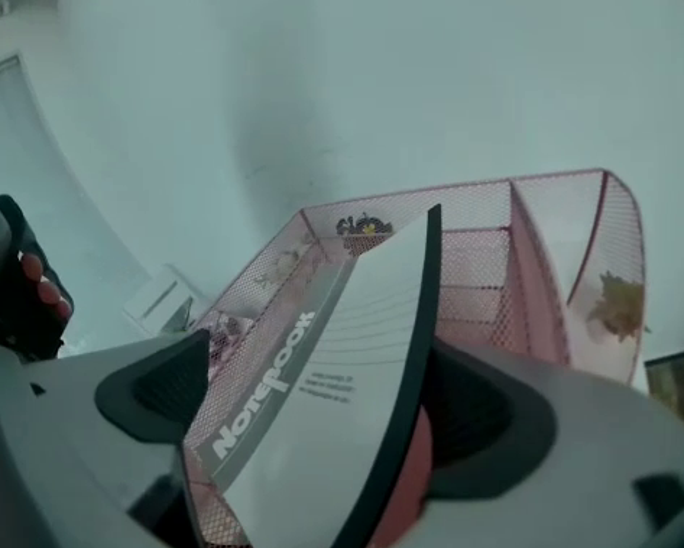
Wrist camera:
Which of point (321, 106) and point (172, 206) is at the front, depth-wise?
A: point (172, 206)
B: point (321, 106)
B
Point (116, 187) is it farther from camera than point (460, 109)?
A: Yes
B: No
A
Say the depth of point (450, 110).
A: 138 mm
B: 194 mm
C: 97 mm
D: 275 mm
D
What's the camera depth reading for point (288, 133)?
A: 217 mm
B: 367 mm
B
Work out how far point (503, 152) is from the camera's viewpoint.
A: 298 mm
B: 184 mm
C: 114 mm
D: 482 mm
A
